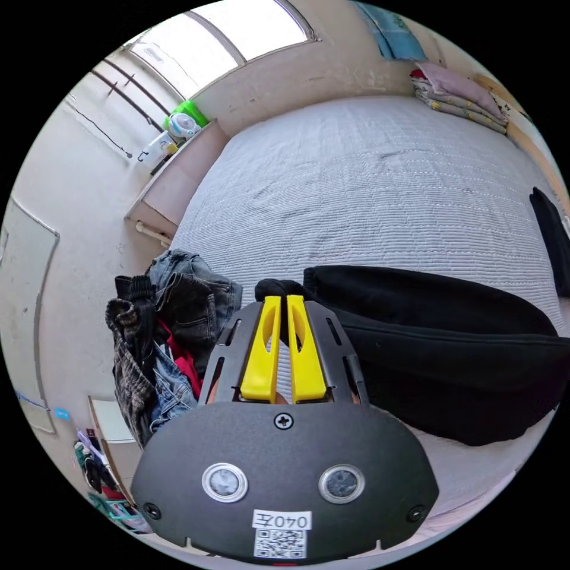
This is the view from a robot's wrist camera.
### What's the depth to the point at x=248, y=298? Roughly is fine.
39 cm.

### I need to know: is the point at x=390, y=173 nearer the camera than the point at x=249, y=162 is? (Y/N)
Y.

### How far away from the viewer does the point at x=240, y=153 sit? Roughly is fine.
79 cm.

### 80 cm: is the point at x=364, y=197 farther than that from the camera? (Y/N)
N.

